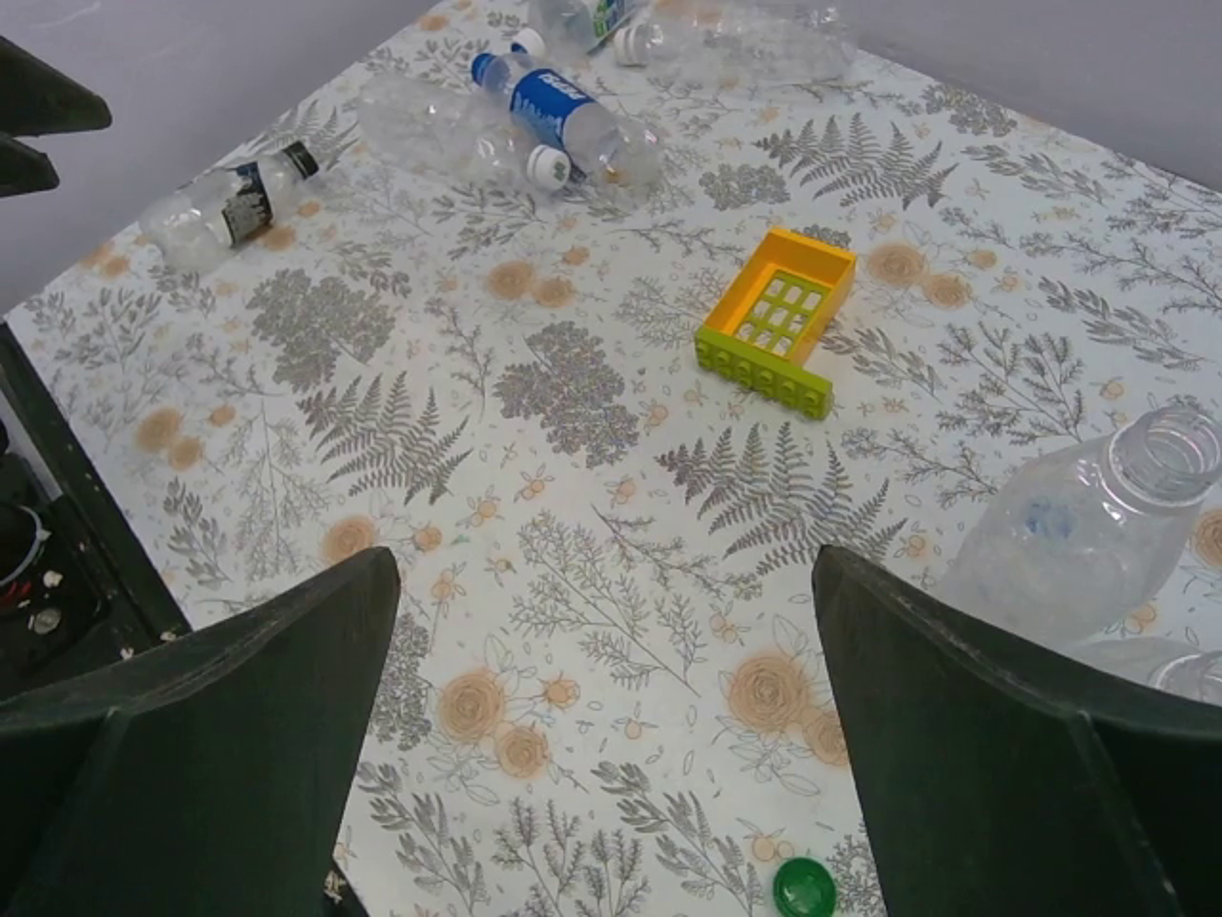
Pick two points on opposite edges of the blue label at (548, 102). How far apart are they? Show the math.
Actual size ≈ 4.6 cm
Edges: (532, 128), (564, 78)
Size in the image = √((564 - 532)² + (128 - 78)²) = 59 px
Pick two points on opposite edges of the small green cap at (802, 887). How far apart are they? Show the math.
Actual size ≈ 2.8 cm
Edges: (774, 887), (833, 887)
Size in the image = 833 - 774 = 59 px
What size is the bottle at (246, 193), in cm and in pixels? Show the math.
Actual size ≈ 15.5 cm
Edges: (160, 251), (308, 152)
Size in the image = √((308 - 160)² + (251 - 152)²) = 178 px
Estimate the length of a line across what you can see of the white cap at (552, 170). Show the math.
Actual size ≈ 3.6 cm
Edges: (527, 157), (568, 178)
Size in the image = √((568 - 527)² + (178 - 157)²) = 46 px
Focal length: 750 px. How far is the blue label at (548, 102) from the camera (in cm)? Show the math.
Depth = focal length × actual size / size in the image = 750 × 4.6 / 59 = 58.5 cm
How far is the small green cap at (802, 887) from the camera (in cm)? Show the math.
Depth = focal length × actual size / size in the image = 750 × 2.8 / 59 = 35.6 cm
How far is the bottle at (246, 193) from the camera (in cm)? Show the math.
Depth = focal length × actual size / size in the image = 750 × 15.5 / 178 = 65.3 cm
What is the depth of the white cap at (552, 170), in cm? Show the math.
Depth = focal length × actual size / size in the image = 750 × 3.6 / 46 = 58.7 cm
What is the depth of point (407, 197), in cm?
66.3
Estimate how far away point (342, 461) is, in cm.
54.1
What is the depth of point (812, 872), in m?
0.362
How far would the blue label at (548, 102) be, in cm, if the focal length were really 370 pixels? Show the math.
Depth = focal length × actual size / size in the image = 370 × 4.6 / 59 = 28.8 cm
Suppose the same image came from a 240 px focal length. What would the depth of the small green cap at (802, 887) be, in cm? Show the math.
Depth = focal length × actual size / size in the image = 240 × 2.8 / 59 = 11.4 cm
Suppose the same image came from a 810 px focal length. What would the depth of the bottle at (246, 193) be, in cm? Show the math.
Depth = focal length × actual size / size in the image = 810 × 15.5 / 178 = 70.5 cm
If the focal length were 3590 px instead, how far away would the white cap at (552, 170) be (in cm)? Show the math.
Depth = focal length × actual size / size in the image = 3590 × 3.6 / 46 = 281.0 cm
